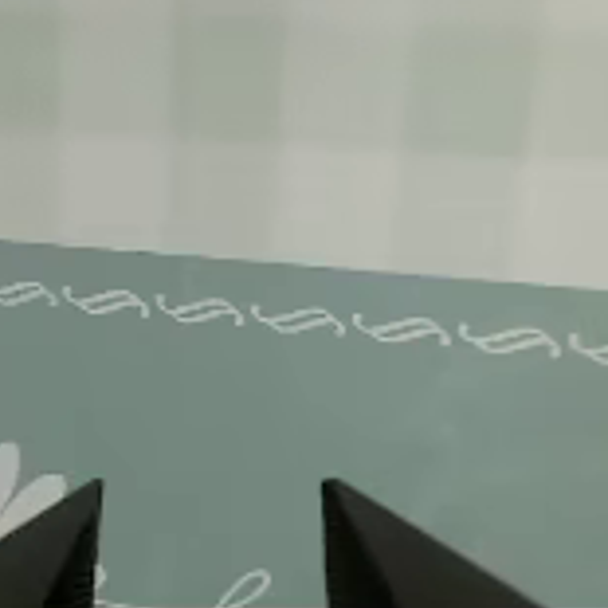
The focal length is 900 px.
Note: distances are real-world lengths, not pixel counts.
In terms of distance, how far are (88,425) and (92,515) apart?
16.9cm

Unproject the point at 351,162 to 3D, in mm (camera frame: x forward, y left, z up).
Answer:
(308, -16, 48)

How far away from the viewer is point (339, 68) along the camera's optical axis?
302mm

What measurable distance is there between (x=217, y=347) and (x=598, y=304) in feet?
0.421

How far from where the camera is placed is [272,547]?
1.088 feet

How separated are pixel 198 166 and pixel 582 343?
14.2 centimetres

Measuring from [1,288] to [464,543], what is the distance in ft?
0.633

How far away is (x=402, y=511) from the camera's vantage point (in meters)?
0.324

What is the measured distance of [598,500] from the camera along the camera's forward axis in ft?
1.032

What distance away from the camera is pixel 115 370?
33.0 cm

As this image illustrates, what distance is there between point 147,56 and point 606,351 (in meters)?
0.183

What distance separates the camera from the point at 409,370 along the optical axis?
1.038 ft

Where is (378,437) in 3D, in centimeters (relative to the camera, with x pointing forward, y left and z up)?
(32.1, -2.6, -4.7)

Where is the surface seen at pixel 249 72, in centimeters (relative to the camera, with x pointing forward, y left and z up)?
(30.6, 1.9, 7.8)

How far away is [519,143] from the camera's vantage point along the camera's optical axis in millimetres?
300

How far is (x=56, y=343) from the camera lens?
1.087 ft

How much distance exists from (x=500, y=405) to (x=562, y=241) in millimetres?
59

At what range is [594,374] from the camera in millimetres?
309
